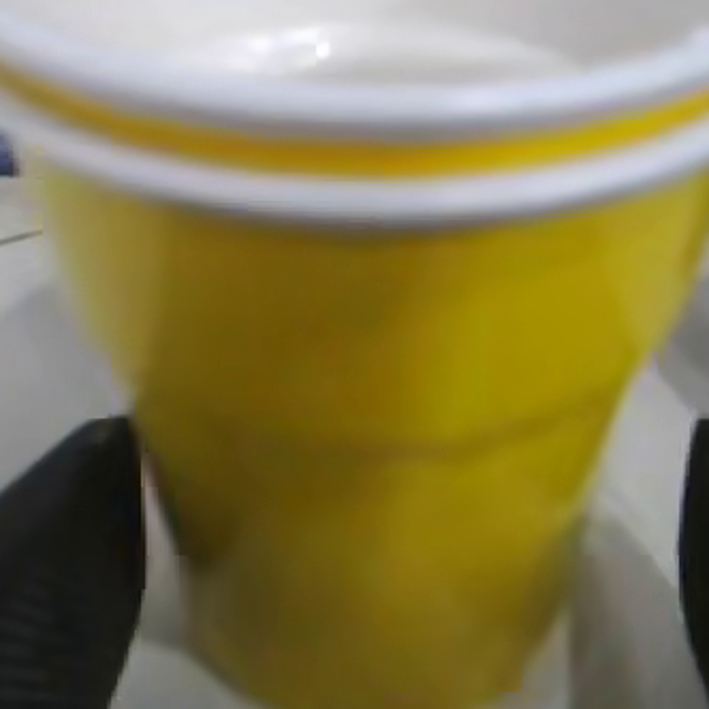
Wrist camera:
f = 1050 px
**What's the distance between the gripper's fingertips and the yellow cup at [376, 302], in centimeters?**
6.0 cm

